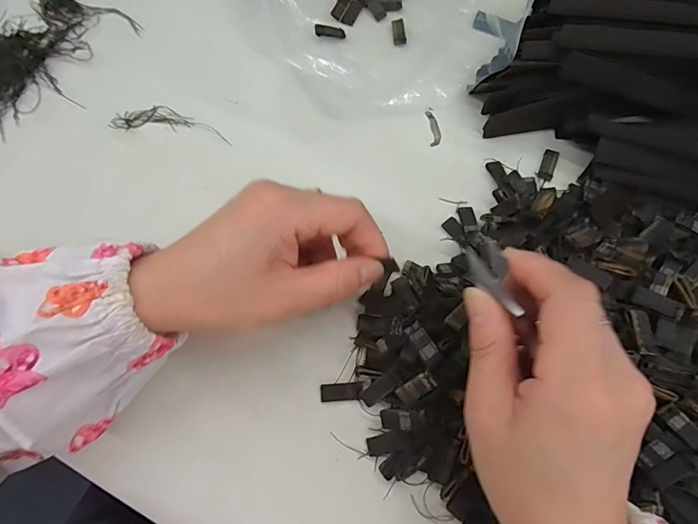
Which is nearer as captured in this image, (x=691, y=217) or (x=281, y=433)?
(x=281, y=433)

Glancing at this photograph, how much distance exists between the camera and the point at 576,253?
23.6 cm

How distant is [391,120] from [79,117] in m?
0.221

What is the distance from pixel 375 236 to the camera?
0.663 feet

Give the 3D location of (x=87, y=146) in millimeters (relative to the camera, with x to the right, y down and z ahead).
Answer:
(-180, -79, 281)

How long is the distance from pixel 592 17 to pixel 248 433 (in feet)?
1.176

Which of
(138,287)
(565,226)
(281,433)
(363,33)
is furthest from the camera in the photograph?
(363,33)

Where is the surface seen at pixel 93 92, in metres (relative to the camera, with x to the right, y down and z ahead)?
(-0.186, -0.123, 0.297)

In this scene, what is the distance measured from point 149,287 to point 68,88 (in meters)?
0.218

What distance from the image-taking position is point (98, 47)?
31.2cm

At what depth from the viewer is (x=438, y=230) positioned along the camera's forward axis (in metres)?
0.270

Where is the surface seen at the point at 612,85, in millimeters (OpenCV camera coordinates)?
(176, -118, 274)

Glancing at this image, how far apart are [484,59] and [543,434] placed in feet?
0.910

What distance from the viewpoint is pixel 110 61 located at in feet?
1.006

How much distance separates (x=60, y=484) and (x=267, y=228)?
1.304 ft

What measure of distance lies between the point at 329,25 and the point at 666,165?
0.269m

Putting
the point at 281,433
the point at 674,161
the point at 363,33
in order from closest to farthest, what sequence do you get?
1. the point at 281,433
2. the point at 674,161
3. the point at 363,33

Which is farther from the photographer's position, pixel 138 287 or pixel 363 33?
pixel 363 33

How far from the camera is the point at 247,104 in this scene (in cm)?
28.9

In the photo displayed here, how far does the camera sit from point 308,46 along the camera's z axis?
1.052ft

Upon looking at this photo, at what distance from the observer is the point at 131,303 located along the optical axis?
17.3 centimetres

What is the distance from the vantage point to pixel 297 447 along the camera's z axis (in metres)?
0.224

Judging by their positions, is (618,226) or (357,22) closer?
(618,226)
